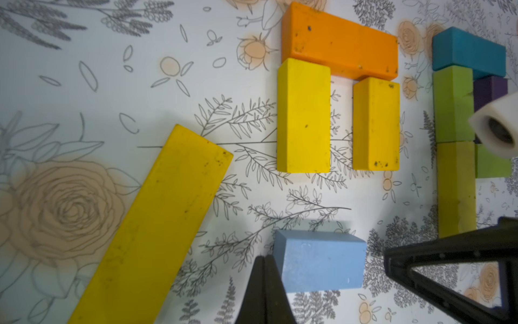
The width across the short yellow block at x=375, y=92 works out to 3.2 centimeters.
